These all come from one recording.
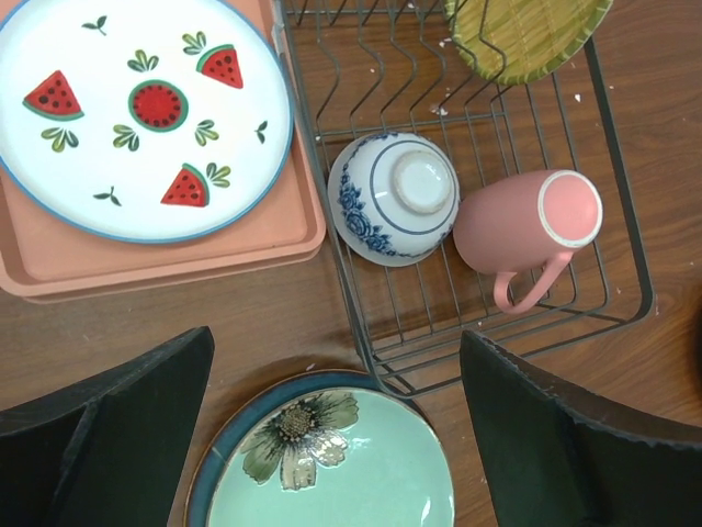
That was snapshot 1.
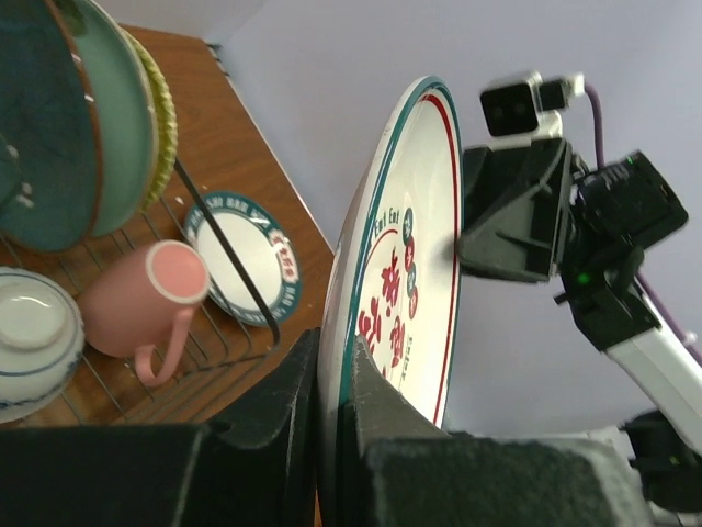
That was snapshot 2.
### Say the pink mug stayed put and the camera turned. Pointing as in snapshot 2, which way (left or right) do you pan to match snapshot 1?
left

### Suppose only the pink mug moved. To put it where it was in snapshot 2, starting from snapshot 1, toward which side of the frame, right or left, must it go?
left

